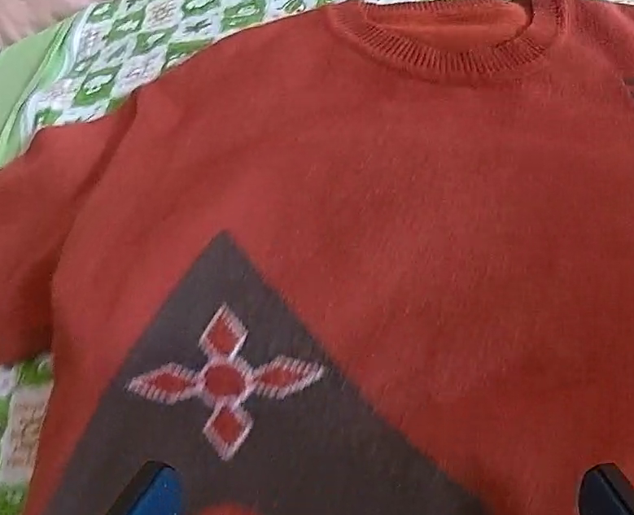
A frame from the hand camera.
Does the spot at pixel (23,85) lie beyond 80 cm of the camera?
No
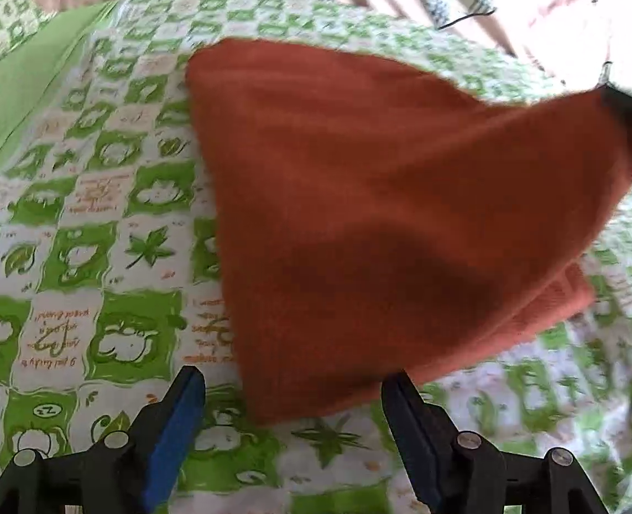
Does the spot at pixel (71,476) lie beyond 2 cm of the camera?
Yes
